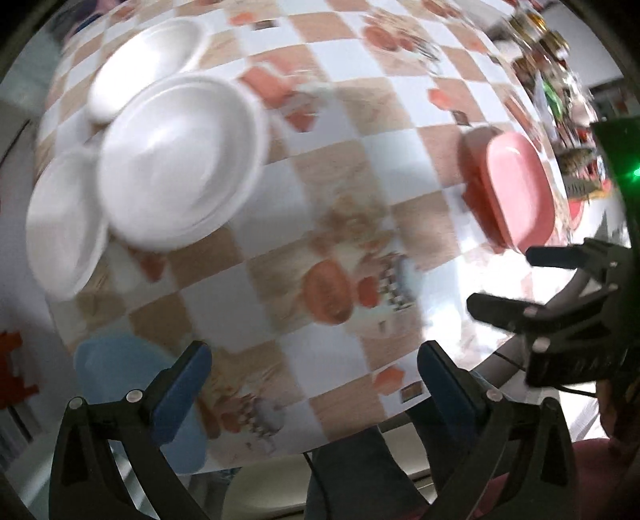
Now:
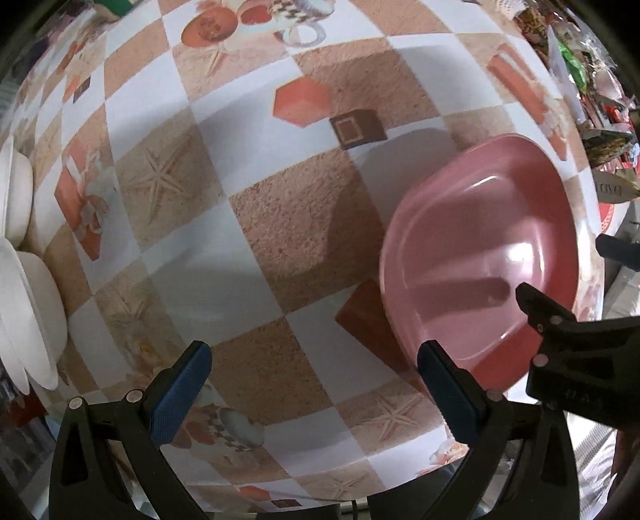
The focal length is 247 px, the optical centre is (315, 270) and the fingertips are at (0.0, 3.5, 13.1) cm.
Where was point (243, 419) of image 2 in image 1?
[412, 266]
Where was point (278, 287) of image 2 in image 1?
[439, 173]
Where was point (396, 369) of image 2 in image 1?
[486, 234]
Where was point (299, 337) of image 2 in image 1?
[448, 203]
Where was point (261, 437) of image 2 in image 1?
[420, 287]
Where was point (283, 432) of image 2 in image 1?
[435, 278]
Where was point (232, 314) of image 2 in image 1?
[418, 182]
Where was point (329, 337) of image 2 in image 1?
[460, 206]
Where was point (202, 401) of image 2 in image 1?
[384, 250]
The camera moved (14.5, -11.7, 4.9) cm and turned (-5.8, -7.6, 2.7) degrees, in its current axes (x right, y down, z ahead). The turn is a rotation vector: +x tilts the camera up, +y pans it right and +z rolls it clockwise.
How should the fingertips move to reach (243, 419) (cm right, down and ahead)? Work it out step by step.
Match in image 1: (412, 266)
Lens distortion: too large to triangulate
Depth by eye ≈ 12.6 cm
Right of the camera ≈ -4.4 cm
Down from the camera ≈ 9.1 cm
From the fingertips = (right, down, depth) - fingertips = (-4.4, 9.1, 12.6) - (0.0, 3.5, 13.1) = (-4.4, 5.6, -0.5) cm
Is that point where the fingertips would close? no
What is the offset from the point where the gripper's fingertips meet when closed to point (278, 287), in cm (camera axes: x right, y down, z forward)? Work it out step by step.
Match in image 1: (439, 173)
Lens distortion: too large to triangulate
Depth by eye ≈ 11.1 cm
Right of the camera = (x - centre x) × depth / focal length = (278 - 315) × 11.1 / 247 = -1.7 cm
Down from the camera = (y - centre y) × depth / focal length = (287 - 270) × 11.1 / 247 = 0.8 cm
From the fingertips = (right, down, depth) - fingertips = (-1.7, 0.8, 11.1) - (0.0, 3.5, 13.1) = (-1.7, -2.7, -2.0) cm
Is that point where the fingertips would close? no
